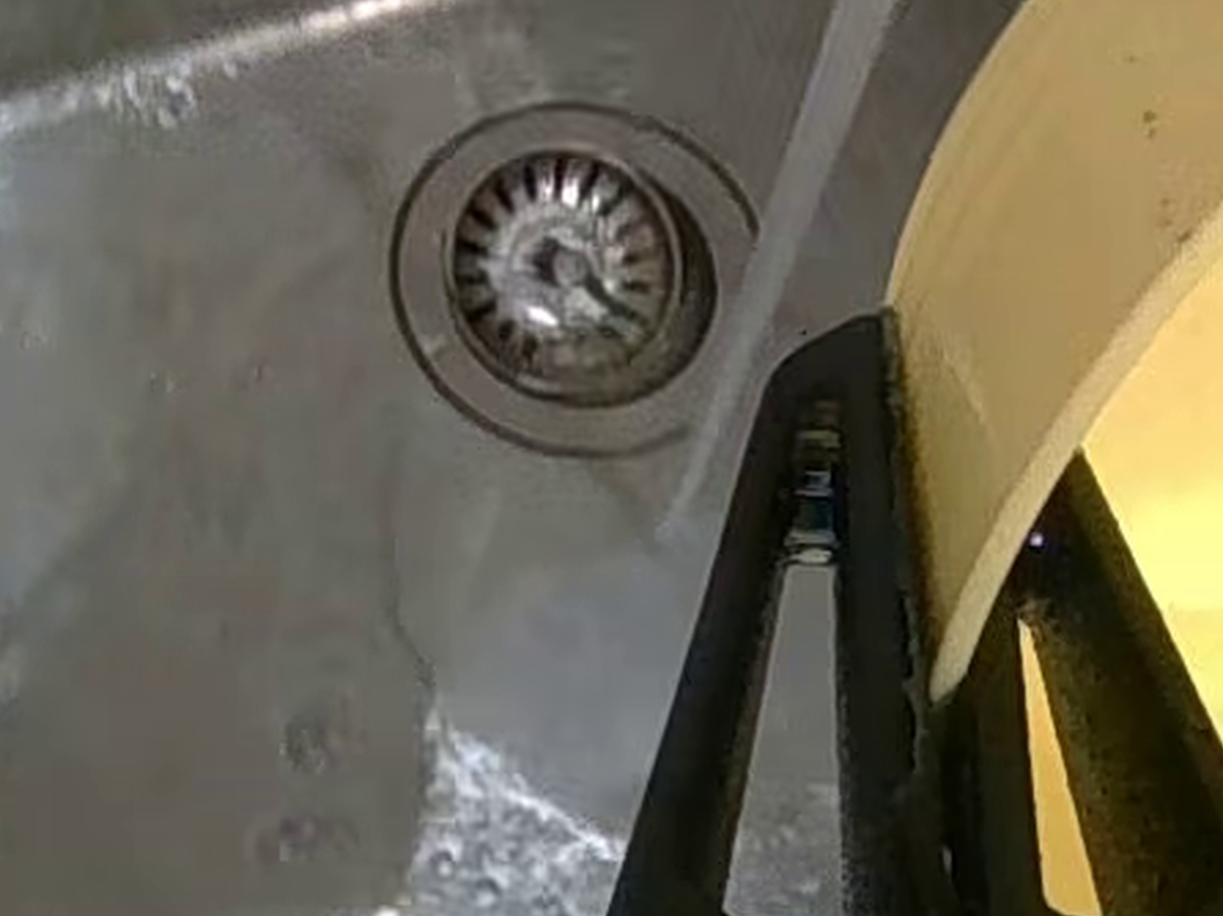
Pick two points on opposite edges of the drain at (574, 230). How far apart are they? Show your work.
Physical span ≈ 11.3 cm
Edges: (504, 434), (616, 109)
Apparent span = √((616 − 504)² + (434 − 109)²) = 344 px
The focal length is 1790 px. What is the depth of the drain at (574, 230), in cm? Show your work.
Depth = focal length × physical span / apparent span = 1790 × 11.3 / 344 = 58.8 cm
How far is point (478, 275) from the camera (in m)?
0.551
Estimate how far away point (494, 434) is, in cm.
53.9
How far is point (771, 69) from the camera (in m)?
0.587
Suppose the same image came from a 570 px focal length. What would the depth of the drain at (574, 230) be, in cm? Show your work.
Depth = focal length × physical span / apparent span = 570 × 11.3 / 344 = 18.7 cm
